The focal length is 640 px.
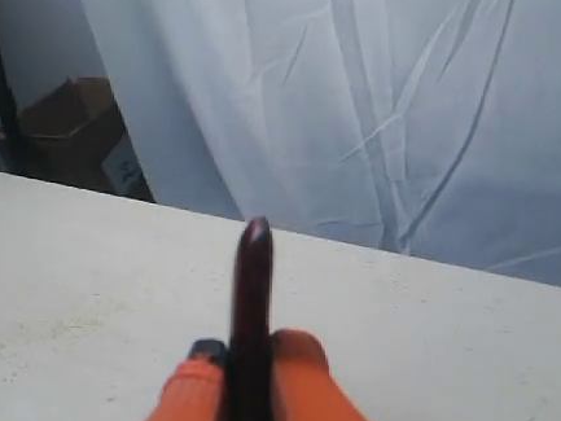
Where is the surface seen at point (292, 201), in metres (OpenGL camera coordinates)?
(0.013, 0.011, -0.747)

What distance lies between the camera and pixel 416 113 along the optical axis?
612 mm

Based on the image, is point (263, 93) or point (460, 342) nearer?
point (460, 342)

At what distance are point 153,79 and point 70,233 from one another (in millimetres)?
257

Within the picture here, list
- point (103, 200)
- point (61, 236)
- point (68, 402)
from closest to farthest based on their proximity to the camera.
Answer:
1. point (68, 402)
2. point (61, 236)
3. point (103, 200)

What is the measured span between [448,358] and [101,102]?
785 mm

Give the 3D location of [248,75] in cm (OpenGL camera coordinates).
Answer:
(-3.6, 14.7, -69.6)

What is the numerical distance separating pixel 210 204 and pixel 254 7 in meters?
0.297

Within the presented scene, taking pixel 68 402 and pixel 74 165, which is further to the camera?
pixel 74 165

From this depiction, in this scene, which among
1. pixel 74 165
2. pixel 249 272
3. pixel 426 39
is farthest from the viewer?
pixel 74 165

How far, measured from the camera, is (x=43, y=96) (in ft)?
3.610

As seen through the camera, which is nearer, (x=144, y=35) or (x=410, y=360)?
(x=410, y=360)

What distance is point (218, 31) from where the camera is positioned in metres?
0.691

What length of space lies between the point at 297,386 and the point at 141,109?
0.743m

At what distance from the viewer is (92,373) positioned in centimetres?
43.9

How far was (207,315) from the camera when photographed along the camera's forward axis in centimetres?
48.4

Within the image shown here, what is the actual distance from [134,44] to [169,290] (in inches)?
15.09

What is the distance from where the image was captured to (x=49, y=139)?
882 mm

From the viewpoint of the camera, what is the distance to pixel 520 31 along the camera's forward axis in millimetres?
529

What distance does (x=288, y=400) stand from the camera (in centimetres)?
9.0

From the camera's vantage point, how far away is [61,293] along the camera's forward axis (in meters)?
0.532

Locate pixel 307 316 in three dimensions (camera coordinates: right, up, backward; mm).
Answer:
(20, -78, -471)

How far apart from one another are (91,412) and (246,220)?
0.459 meters
